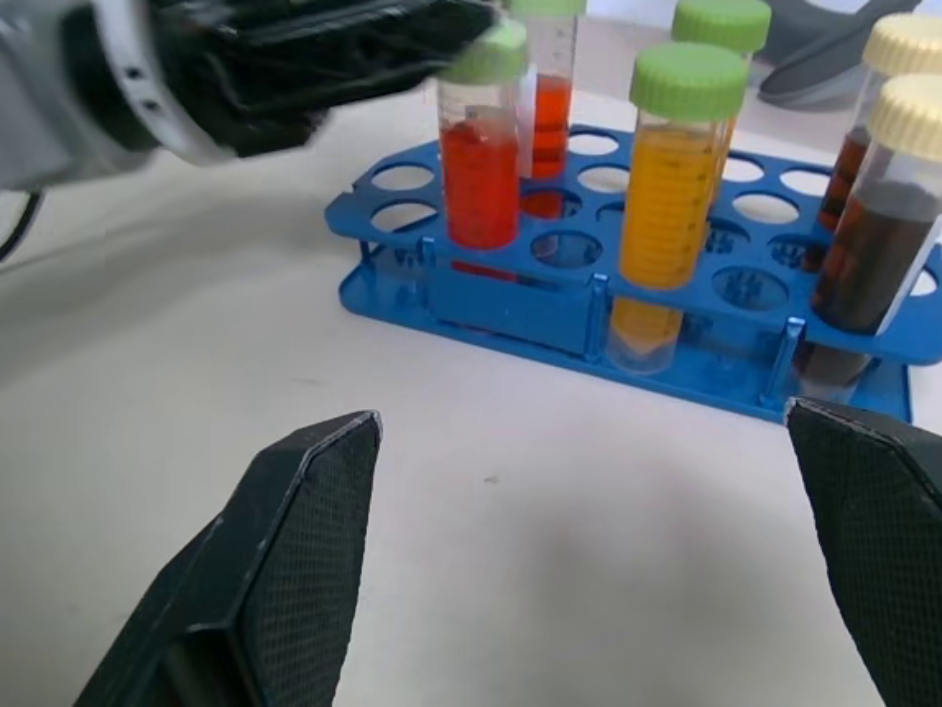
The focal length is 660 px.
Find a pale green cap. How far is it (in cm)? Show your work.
Pixel: (688, 83)
Edges: (633, 82), (745, 82)
Span in the image = 745 - 633 = 112 px
Physical span: about 3.3 cm
Depth = focal length * physical span / span in the image = 660 * 3.3 / 112 = 19.4 cm
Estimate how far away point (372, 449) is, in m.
0.10
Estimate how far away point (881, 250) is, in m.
0.21
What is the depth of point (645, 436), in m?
0.24
